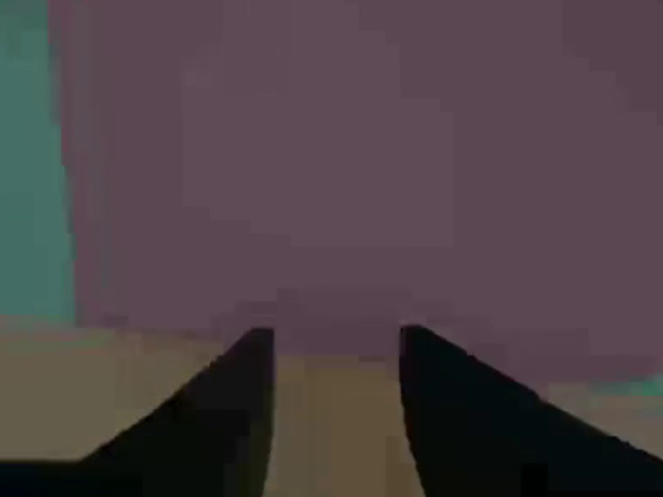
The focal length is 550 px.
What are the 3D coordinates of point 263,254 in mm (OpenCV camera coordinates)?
(-19, 2, 147)

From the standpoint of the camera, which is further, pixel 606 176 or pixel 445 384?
pixel 606 176

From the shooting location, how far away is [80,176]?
0.496 feet

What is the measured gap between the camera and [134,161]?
15.2cm

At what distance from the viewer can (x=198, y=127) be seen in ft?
0.503

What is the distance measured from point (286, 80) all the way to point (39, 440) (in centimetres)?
12.2

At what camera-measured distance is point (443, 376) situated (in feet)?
0.277

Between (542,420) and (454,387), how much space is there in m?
0.013

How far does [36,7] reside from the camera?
0.160 meters

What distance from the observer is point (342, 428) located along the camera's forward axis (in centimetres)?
13.8

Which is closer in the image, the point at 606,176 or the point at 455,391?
the point at 455,391

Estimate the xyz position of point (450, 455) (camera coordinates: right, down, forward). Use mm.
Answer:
(17, 30, 81)

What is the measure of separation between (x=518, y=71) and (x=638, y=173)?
41 millimetres

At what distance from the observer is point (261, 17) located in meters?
0.160

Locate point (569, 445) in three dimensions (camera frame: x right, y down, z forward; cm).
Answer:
(2.7, 2.2, 6.4)

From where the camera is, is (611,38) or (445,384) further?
(611,38)

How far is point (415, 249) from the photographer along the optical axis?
5.81 inches

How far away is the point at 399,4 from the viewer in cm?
16.1

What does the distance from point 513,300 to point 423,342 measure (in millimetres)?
57
